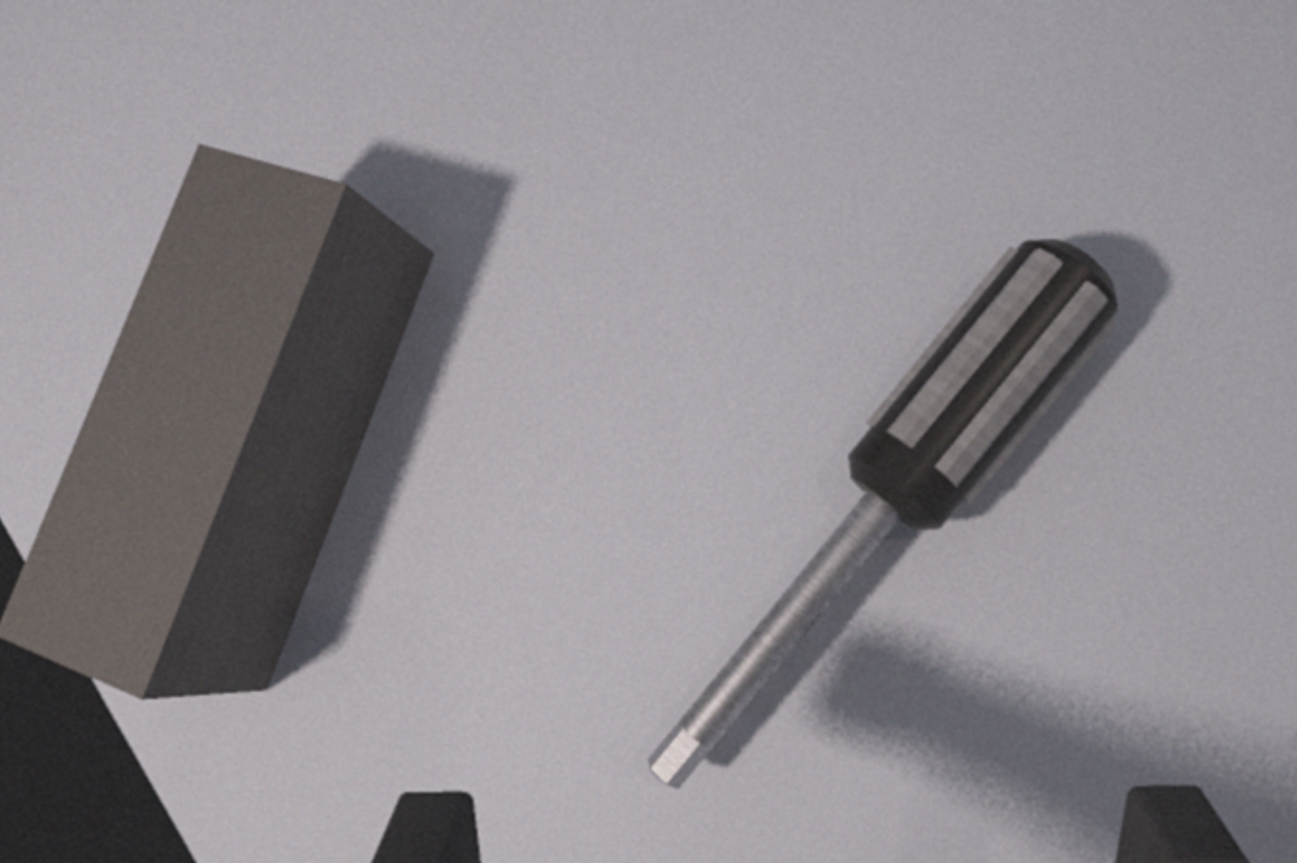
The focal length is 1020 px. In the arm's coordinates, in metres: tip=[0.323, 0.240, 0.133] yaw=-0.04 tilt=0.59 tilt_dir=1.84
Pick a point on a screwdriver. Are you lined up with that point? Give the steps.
Screwdriver: pixel (926, 453)
Where the gripper would land: (839, 773)
Gap right in the picture ≈ 0.019 m
Gap up in the picture ≈ 0.057 m
Picture right, in the arm's axes = (cos(yaw), sin(yaw)) = (cos(-0.04), sin(-0.04)) = (0.999, -0.040)
Picture up, in the arm's axes = (-sin(yaw), cos(yaw)) = (0.040, 0.999)
Move = gap right · picture right + gap up · picture up = 0.019 · (0.999, -0.040) + 0.057 · (0.040, 0.999) = (0.021, 0.056) m
Goal = tip + move = (0.323, 0.240) + (0.021, 0.056) = (0.344, 0.296) m
Length of the move = √(0.021² + 0.056²) = 0.060 m
Lined up (within 0.02 m)? 0.060 ≥ 0.02, so no
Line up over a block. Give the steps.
Block: pixel (220, 434)
Where the gripper would land: (839, 773)
Gap right in the picture ≈ -0.112 m
Gap up in the picture ≈ 0.064 m
Picture right, in the arm's axes = (cos(yaw), sin(yaw)) = (cos(-0.04), sin(-0.04)) = (0.999, -0.040)
Picture up, in the arm's axes = (-sin(yaw), cos(yaw)) = (0.040, 0.999)
Move = gap right · picture right + gap up · picture up = -0.112 · (0.999, -0.040) + 0.064 · (0.040, 0.999) = (-0.109, 0.068) m
Goal = tip + move = (0.323, 0.240) + (-0.109, 0.068) = (0.214, 0.308) m
Length of the move = √((-0.109)² + 0.068²) = 0.128 m
Lined up to begin with (within 0.02 m)? 0.128 ≥ 0.02, so no
